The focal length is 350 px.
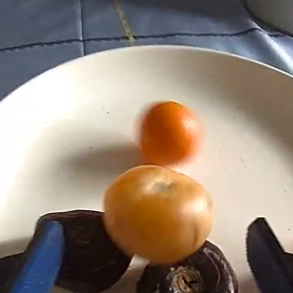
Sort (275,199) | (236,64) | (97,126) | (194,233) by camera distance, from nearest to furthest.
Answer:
(194,233) < (275,199) < (97,126) < (236,64)

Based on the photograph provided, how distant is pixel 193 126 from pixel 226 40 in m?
0.190

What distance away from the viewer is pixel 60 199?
0.606 feet

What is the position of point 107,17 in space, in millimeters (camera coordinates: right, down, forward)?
(-43, -140, 355)

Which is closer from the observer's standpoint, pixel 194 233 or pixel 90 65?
pixel 194 233

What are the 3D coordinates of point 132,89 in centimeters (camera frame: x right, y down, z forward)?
(-1.0, -4.0, 24.0)

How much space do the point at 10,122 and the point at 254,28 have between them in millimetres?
286

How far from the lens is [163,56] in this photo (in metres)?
0.245

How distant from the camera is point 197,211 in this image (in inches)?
4.79

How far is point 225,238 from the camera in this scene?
0.177m

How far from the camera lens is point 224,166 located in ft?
0.695

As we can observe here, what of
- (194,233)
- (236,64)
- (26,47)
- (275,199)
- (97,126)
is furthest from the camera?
(26,47)

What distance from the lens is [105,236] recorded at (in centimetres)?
14.4

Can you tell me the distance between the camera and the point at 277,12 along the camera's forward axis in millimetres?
366

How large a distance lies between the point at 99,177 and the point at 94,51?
15.1cm

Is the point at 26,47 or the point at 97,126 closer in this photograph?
the point at 97,126

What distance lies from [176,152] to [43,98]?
0.089 m

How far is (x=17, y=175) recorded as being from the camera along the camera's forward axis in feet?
0.597

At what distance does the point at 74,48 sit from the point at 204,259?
23.6 cm

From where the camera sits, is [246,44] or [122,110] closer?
[122,110]

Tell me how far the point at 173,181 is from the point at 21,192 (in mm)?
95

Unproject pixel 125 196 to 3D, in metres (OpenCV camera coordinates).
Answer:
(-0.007, 0.018, 0.122)

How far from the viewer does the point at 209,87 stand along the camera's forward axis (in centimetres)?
24.8
